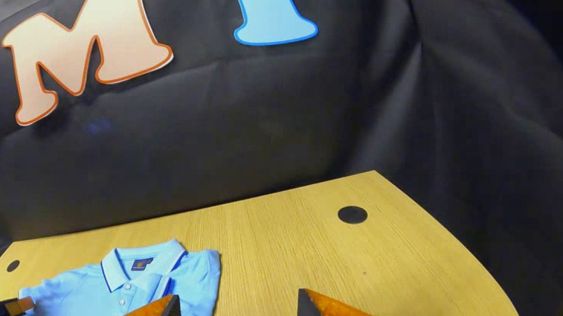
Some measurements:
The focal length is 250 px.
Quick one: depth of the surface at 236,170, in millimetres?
about 486 millimetres

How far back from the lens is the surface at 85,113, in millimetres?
about 338 millimetres

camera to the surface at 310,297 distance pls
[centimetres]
about 12.1 centimetres

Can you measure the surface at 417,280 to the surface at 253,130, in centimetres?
about 40.7 centimetres

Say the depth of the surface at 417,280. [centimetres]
about 26.6 centimetres

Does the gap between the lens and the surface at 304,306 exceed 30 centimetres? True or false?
false

